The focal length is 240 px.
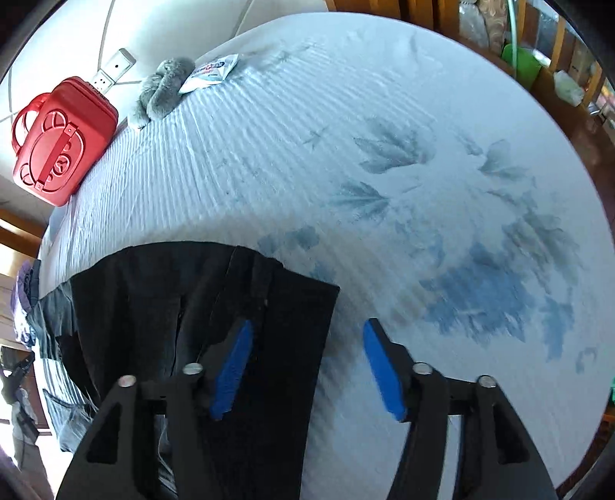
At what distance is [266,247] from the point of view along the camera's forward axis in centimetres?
17.1

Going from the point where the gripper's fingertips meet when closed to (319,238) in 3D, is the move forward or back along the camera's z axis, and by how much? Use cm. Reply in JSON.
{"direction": "forward", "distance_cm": 3.2}

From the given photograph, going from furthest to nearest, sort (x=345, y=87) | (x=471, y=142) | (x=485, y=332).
(x=345, y=87)
(x=471, y=142)
(x=485, y=332)

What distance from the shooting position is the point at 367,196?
159 mm

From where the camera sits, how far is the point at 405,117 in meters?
0.168

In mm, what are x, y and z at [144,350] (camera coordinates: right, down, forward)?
(-140, 80, 162)

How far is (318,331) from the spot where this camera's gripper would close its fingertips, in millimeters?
13

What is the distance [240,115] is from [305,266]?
19.7 cm

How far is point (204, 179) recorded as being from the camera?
0.210 meters

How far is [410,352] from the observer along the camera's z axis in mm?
124

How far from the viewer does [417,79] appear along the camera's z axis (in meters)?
0.178

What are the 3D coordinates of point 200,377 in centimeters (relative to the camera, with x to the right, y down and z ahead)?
(-3.6, 4.1, 7.0)

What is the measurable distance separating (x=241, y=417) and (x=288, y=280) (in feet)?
0.293

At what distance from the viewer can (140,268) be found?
0.568ft

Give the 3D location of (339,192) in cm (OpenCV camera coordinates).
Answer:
(2.6, -4.9, 16.6)

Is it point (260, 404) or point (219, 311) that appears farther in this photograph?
point (219, 311)

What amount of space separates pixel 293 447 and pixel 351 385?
0.057 metres

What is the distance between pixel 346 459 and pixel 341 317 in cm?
10.0

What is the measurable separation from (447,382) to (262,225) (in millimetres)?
155

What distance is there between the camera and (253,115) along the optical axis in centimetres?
21.9

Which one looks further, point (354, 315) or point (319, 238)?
point (319, 238)

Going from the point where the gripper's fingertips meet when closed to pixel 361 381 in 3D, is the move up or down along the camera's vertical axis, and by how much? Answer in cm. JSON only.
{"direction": "down", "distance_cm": 3.7}

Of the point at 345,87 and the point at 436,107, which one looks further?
the point at 345,87

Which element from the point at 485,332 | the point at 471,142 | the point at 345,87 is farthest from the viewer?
the point at 345,87

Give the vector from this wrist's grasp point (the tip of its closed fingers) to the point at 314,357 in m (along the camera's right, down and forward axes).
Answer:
(0.005, 0.022, 0.005)

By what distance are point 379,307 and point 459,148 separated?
14.5 centimetres

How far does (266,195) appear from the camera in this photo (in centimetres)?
18.3
